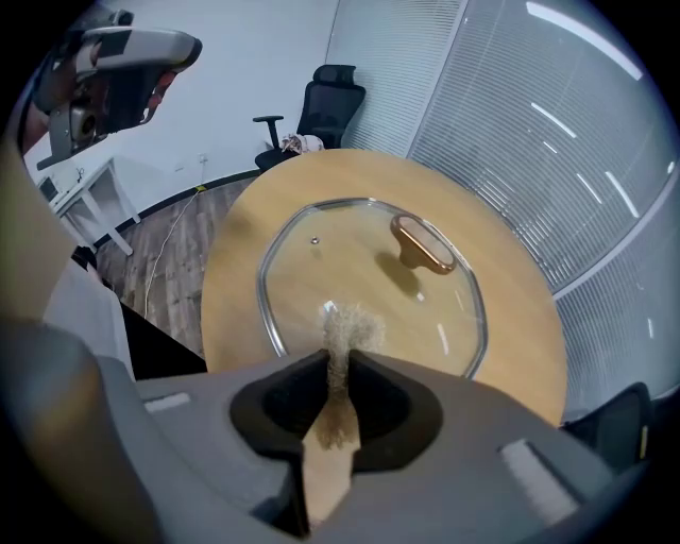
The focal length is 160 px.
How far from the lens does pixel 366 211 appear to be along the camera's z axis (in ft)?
0.870

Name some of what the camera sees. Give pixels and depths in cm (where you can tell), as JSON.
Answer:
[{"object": "tan handle", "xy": [422, 243], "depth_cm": 13.5}, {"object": "wooden-handled brush", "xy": [338, 345], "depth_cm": 10.2}, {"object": "octagonal glass pot lid", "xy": [366, 282]}]

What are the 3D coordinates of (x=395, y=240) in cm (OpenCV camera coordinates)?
(8.4, -4.8, 24.0)

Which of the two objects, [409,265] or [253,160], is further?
[253,160]

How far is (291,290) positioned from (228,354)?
85mm

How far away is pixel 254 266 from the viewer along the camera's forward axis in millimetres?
167

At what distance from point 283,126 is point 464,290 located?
79.52 inches

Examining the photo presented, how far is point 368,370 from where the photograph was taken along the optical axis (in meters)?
0.077

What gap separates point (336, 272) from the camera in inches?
7.28

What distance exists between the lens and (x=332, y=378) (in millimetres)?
94

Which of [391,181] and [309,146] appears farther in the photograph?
[309,146]

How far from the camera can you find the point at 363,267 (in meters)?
0.198

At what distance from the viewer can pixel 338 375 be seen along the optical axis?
95 millimetres

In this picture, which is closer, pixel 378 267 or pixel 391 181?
pixel 378 267

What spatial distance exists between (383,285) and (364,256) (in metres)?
0.045

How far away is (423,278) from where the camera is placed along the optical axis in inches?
8.24

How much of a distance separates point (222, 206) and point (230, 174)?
1.645 feet

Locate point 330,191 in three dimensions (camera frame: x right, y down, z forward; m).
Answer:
(-0.020, -0.151, 0.285)
